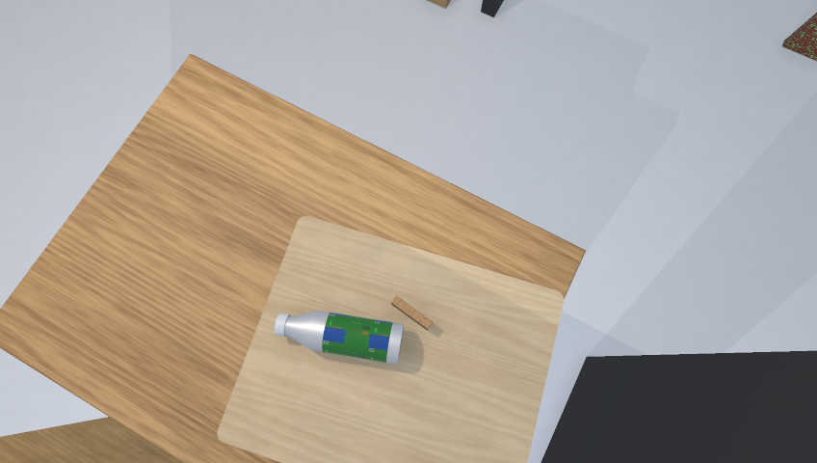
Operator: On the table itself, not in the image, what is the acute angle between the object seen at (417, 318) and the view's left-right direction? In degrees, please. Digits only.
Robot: 36
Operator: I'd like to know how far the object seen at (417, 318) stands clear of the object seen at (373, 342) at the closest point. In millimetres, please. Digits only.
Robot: 13
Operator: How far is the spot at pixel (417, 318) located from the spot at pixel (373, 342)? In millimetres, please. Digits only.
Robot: 72
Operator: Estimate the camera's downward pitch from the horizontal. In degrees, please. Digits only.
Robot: 75
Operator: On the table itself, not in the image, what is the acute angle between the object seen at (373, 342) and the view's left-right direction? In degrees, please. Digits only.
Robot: 9
